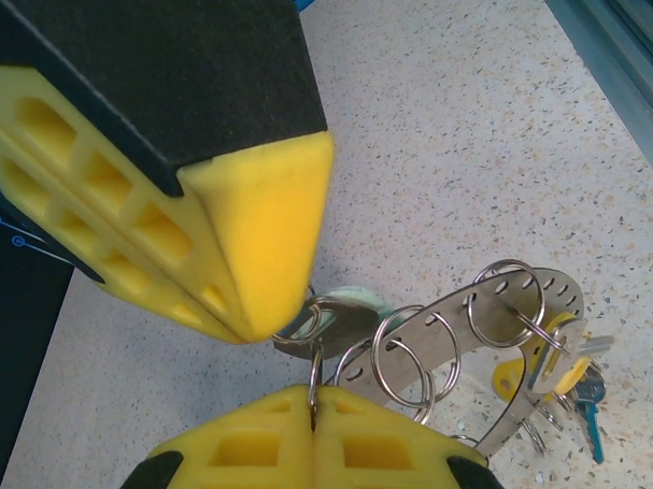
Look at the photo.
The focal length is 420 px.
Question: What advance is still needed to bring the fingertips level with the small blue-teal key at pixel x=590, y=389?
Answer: About 7.4 centimeters

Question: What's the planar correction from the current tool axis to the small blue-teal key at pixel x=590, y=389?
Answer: 12.4 centimeters right, 6.5 centimeters down

